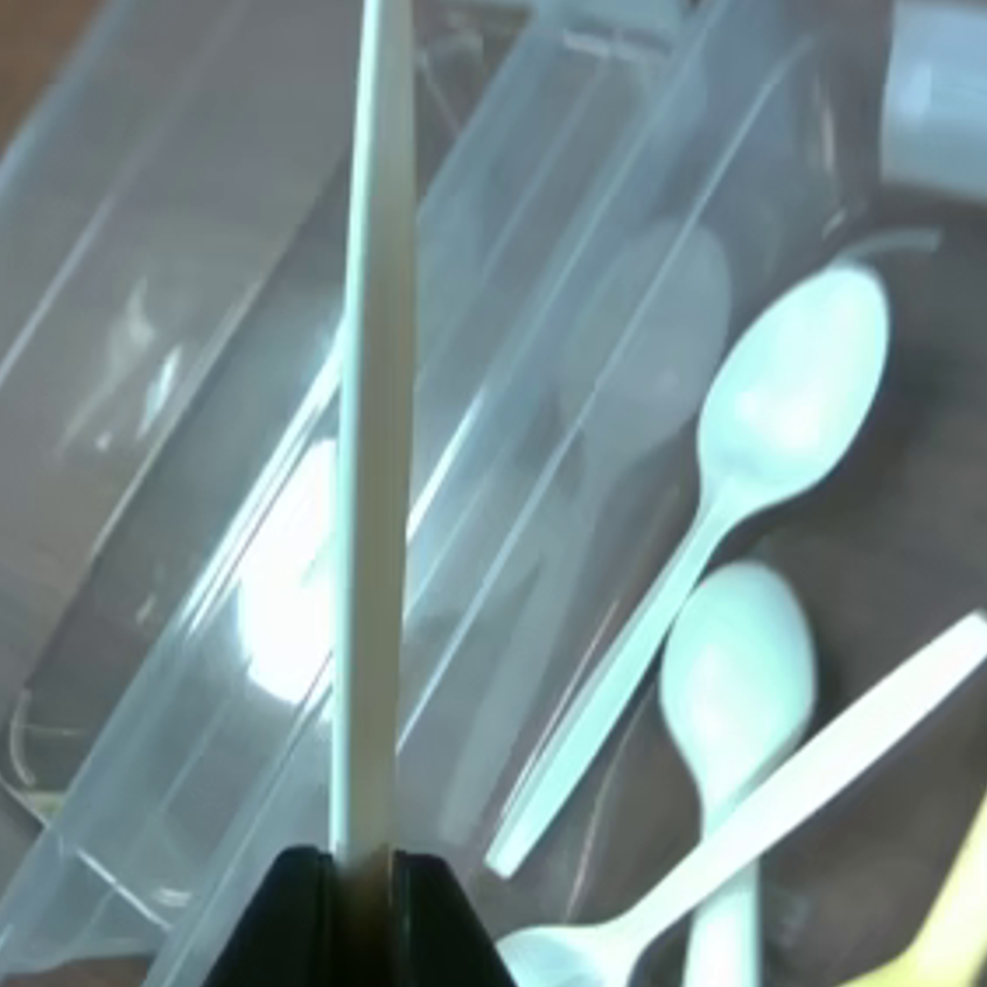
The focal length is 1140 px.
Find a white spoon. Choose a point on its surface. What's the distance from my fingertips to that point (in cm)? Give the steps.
Where the fingertips would meet: at (358, 903), depth ≈ 9.5 cm
White spoon: at (796, 386), depth ≈ 27.4 cm
Forward = object depth - fingertip depth = 27.4 - 9.5 = 17.9 cm
Right of the fingertips ≈ 10.6 cm
Down from the fingertips ≈ -5.9 cm
Total distance = sqrt(forward^2 + right^2 + down^2) = sqrt(17.9^2 + 10.6^2 + (-5.9)^2) = 21.6 cm
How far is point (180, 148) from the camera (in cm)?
34.1
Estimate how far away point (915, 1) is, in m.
0.230
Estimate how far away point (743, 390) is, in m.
0.281
